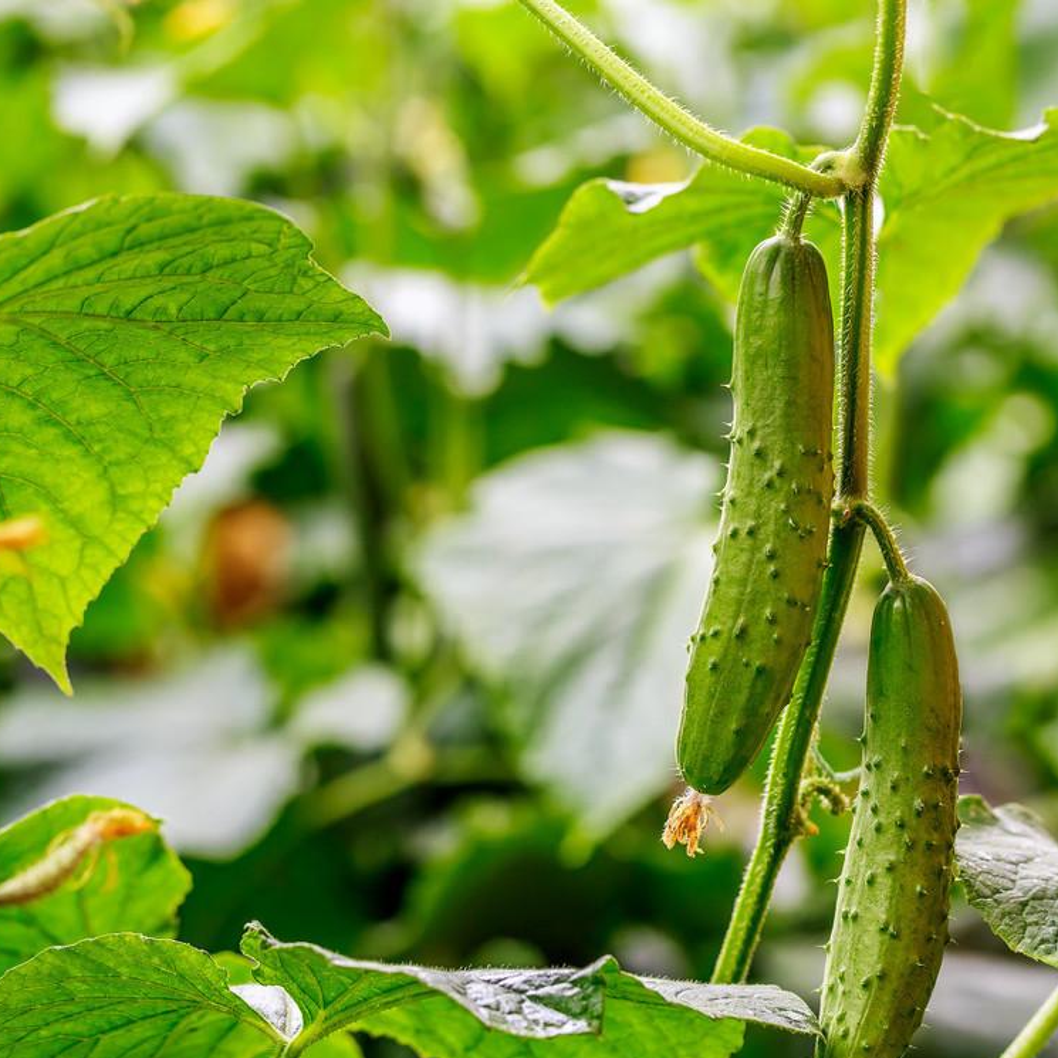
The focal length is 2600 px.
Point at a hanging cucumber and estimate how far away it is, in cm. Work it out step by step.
Position in the image: (764, 514)
Edge pixels: (717, 791), (800, 239)
Size in pixels = √((800 - 717)² + (791 - 239)²) = 558 px
Physical size ≈ 10.8 cm
Depth = focal length · physical size / size in pixels = 2600 · 10.8 / 558 = 50.3 cm
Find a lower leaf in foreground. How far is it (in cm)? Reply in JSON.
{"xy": [333, 994], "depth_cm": 49.6}
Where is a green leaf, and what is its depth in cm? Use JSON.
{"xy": [918, 206], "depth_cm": 58.3}
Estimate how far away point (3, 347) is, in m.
0.515
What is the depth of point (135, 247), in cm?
50.3
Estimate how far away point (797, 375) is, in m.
0.502
